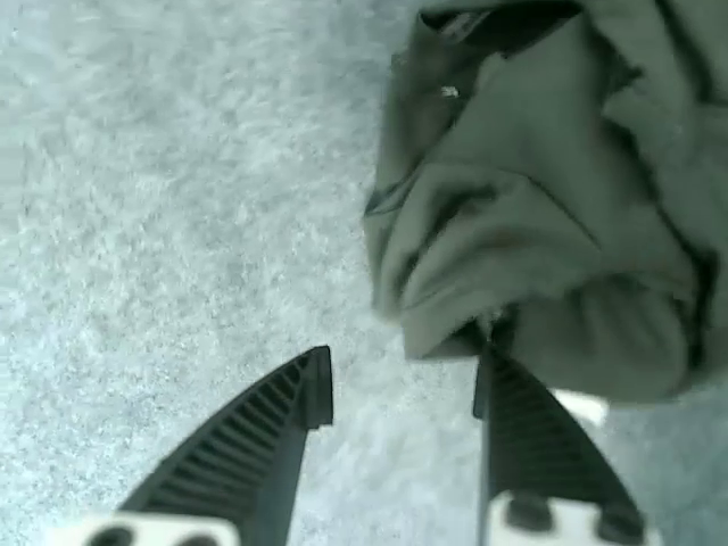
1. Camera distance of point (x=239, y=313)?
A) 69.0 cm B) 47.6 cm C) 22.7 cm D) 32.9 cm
C
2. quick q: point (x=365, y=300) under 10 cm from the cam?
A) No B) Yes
A
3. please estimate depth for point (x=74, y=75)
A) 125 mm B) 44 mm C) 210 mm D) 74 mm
C
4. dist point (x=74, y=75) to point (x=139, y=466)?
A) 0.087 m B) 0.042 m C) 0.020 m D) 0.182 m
D
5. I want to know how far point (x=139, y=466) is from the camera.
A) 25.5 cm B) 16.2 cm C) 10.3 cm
A
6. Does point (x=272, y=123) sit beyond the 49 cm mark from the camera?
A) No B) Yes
A
